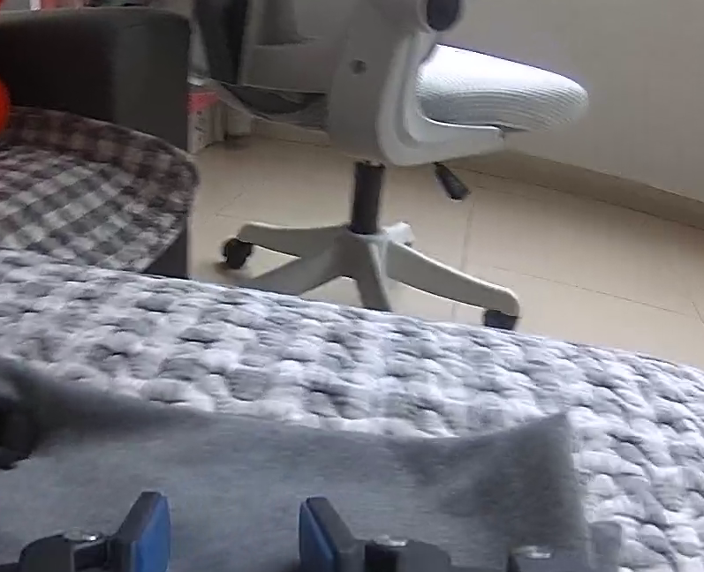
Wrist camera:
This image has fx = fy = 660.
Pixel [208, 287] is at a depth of 37.8 cm.
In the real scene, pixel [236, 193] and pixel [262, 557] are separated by 164.7 cm, point to point.
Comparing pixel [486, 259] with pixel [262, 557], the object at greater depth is pixel [486, 259].
